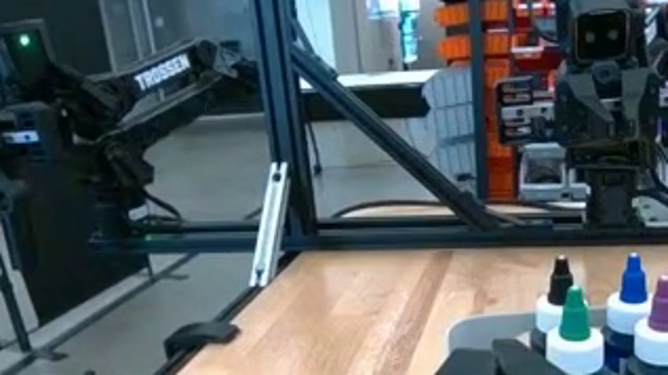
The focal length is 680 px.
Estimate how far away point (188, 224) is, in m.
0.869
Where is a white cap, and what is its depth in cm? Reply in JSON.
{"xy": [574, 352], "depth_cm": 32.2}
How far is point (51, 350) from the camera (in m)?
2.551
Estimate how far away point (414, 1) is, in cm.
446.7
